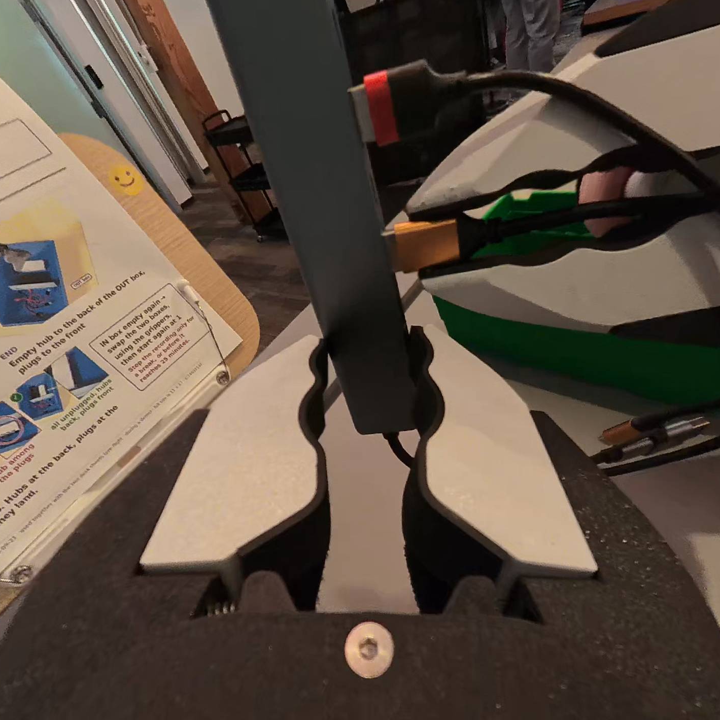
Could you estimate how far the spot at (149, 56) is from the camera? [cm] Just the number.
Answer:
240.0
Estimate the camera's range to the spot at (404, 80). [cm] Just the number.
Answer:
9.5
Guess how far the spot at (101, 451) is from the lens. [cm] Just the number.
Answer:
32.8
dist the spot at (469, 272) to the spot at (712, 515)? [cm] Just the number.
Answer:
32.8
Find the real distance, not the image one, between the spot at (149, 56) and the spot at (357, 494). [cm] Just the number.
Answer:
298.9
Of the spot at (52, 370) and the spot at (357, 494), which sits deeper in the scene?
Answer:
spot at (357, 494)
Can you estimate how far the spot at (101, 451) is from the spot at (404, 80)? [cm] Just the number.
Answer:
34.3
